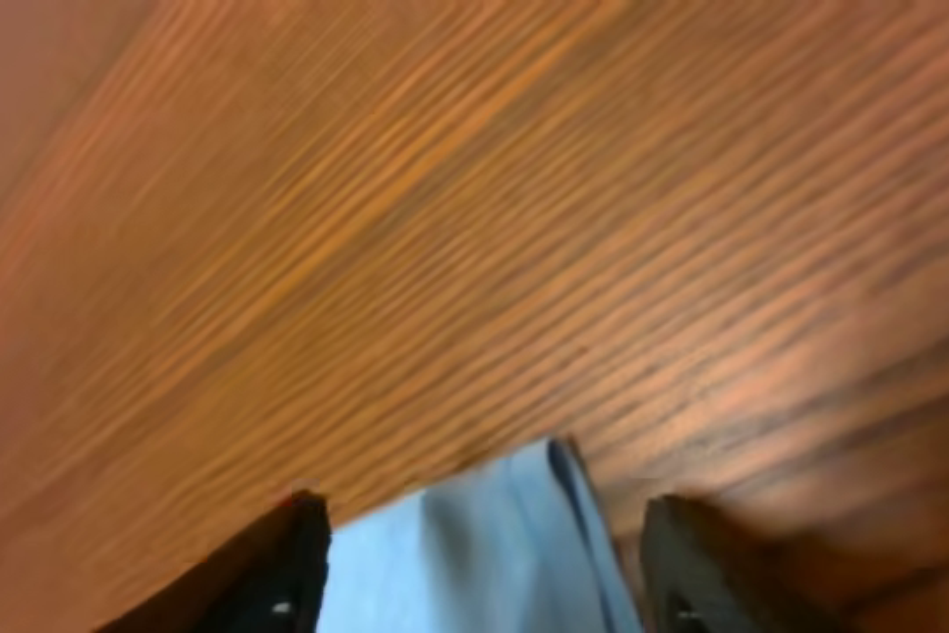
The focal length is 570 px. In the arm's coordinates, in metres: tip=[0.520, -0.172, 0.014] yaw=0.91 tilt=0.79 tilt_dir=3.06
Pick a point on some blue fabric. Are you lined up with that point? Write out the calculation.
Blue fabric: at (482, 556)
Where the gripper would land if lowered straight down: (540, 508)
Error right in the picture ≈ -0.013 m
Error up in the picture ≈ -0.010 m
Picture right, in the arm's axes = (cos(yaw), sin(yaw)) = (cos(0.91), sin(0.91)) = (0.614, 0.790)
Picture up, in the arm's axes = (-sin(yaw), cos(yaw)) = (-0.790, 0.614)
Move = error right × picture right + error up × picture up = -0.013 × (0.614, 0.790) + (-0.010) × (-0.790, 0.614) = (0.000, -0.016) m
Target = tip + move = (0.520, -0.172) + (0.000, -0.016) = (0.520, -0.188) m
Length of the move = √(0.000² + (-0.016)²) = 0.016 m
Lined up (within 0.02 m)? 0.016 < 0.02, so yes
